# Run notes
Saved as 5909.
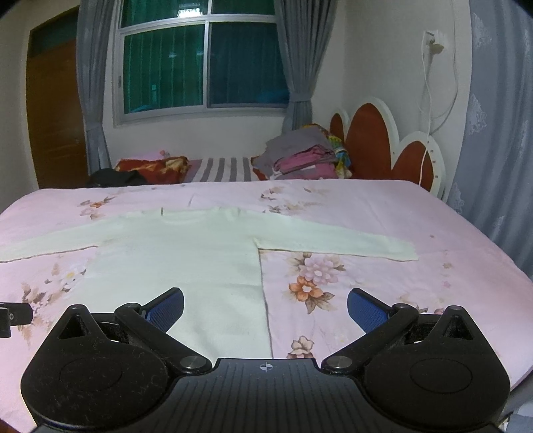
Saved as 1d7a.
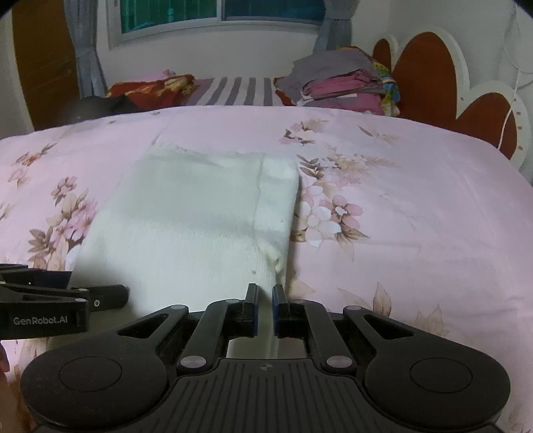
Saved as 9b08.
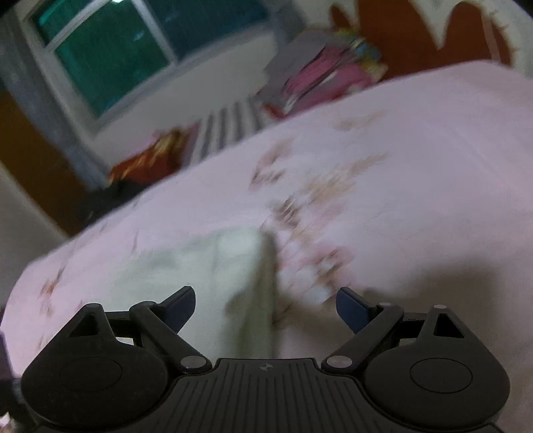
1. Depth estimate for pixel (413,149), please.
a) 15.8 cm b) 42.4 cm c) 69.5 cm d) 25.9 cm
d
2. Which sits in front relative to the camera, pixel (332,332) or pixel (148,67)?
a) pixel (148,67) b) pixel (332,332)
b
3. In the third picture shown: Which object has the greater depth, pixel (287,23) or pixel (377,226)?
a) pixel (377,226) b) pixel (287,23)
b
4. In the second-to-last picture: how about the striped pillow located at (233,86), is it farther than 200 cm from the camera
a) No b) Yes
a
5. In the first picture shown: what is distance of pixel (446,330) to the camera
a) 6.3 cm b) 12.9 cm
a
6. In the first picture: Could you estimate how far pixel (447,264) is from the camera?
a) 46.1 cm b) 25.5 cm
a
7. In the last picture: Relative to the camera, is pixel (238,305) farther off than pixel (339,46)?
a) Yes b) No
b
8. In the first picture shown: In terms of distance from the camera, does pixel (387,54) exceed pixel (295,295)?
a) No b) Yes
b
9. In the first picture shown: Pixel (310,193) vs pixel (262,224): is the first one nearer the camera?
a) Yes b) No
b
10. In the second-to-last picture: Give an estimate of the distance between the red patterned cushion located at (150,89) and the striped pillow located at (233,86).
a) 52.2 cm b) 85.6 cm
a
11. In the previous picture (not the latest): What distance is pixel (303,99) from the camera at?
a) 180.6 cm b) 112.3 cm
b
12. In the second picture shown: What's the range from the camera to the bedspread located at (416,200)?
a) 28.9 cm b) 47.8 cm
a
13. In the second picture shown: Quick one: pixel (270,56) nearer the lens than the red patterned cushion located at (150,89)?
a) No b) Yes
a
